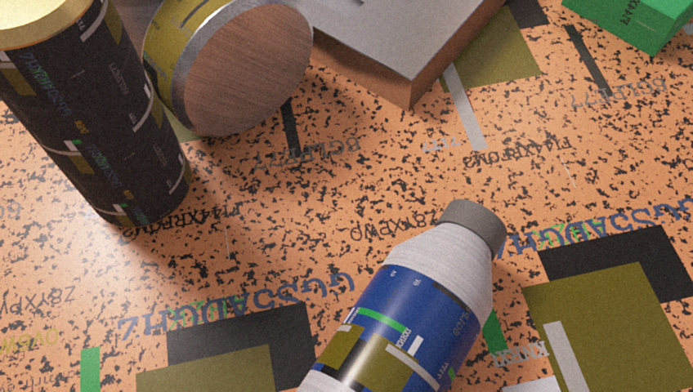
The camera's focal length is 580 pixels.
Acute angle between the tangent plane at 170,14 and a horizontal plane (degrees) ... 31
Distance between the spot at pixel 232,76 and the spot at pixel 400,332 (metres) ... 0.148
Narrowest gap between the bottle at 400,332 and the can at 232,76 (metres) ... 0.112
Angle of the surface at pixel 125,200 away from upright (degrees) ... 0
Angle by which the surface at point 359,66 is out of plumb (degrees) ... 0
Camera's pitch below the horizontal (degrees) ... 60
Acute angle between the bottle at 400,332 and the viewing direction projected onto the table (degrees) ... 36
